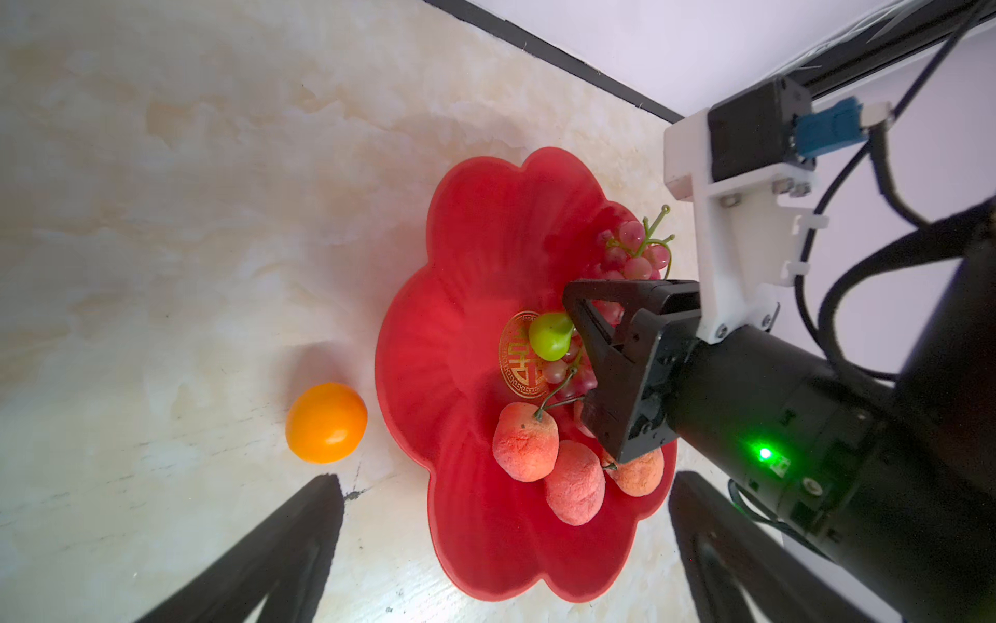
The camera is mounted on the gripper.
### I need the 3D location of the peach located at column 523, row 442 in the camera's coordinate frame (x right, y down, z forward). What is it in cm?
(1.2, 7.8, 20.1)

